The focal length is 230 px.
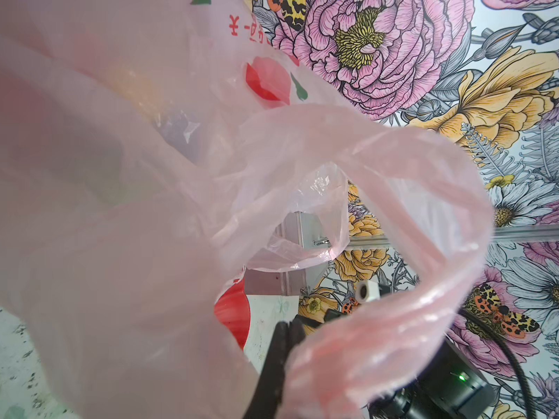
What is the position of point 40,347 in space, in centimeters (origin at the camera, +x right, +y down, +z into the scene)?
(-18.1, 9.8, 19.0)

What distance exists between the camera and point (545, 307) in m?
0.701

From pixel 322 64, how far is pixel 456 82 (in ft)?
0.956

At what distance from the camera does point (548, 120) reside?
511 mm

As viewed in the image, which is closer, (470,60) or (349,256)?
(470,60)

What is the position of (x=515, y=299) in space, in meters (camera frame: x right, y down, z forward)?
(0.777, 0.278, 0.739)

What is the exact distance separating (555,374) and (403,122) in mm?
784

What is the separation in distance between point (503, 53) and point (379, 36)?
0.806 ft

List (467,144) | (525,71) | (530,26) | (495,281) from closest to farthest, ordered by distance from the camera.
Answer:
(530,26) < (525,71) < (467,144) < (495,281)

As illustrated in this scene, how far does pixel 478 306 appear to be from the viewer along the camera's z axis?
76.6cm

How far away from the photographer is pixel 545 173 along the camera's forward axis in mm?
623

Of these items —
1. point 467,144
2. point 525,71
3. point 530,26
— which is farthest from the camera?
point 467,144

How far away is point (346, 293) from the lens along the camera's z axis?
3.085 ft

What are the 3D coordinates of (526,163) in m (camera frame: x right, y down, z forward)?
(0.678, -0.118, 0.606)

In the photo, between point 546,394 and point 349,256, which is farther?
point 349,256

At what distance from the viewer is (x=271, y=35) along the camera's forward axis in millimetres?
453

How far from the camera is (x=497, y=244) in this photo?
0.837 m

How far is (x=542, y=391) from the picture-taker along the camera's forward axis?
62.0 cm

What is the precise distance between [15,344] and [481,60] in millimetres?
762

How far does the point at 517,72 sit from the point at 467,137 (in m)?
0.154

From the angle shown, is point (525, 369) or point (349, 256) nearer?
point (525, 369)

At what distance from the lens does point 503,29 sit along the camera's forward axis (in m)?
0.397

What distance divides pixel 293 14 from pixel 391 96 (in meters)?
0.265
